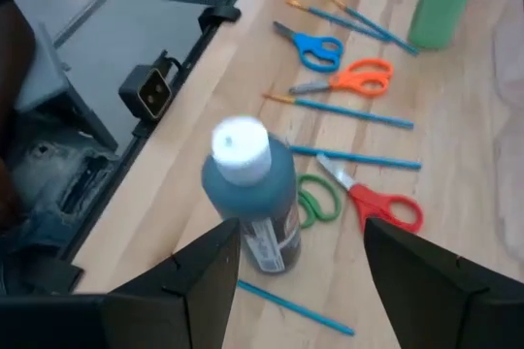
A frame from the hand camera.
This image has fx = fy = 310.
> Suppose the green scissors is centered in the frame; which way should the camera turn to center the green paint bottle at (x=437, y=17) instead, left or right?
right
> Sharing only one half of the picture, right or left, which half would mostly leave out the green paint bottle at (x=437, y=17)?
left
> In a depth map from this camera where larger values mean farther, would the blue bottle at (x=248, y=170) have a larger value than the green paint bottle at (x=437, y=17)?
no
